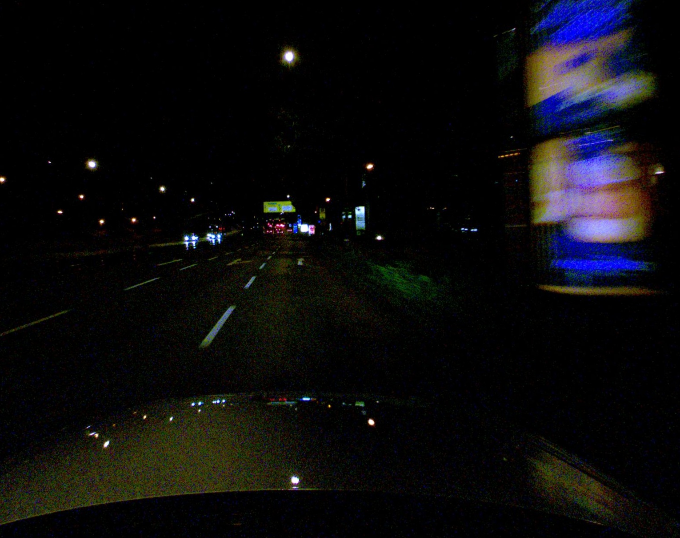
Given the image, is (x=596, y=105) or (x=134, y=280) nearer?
(x=596, y=105)

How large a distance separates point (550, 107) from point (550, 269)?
1813mm

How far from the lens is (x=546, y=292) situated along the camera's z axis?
17.4 feet

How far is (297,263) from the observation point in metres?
20.4

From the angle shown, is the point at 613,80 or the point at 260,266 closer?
the point at 613,80

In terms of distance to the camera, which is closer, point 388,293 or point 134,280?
point 388,293

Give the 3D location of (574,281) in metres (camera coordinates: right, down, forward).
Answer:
(2.52, 0.12, 5.13)

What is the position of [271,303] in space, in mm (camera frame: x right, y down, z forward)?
(-1452, 726, 9093)

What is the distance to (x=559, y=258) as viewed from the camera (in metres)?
5.20

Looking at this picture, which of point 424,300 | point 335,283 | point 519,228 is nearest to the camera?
point 519,228

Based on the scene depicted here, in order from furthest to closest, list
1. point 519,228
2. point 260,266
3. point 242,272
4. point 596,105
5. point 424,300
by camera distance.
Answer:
point 260,266 → point 242,272 → point 424,300 → point 519,228 → point 596,105

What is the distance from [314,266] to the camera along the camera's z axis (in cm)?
1887

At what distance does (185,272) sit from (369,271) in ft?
23.0

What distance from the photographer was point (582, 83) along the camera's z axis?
4.93 m

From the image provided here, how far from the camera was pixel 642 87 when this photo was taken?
5.05 metres

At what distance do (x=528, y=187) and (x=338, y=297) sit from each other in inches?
214

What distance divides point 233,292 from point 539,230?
295 inches

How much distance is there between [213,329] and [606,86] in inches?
230

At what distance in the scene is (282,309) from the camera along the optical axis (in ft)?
27.8

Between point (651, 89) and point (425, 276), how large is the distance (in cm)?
503

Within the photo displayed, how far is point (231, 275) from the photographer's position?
14.9m

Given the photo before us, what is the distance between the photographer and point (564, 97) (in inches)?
197

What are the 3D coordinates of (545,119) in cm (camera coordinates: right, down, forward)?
(232, -169, 514)
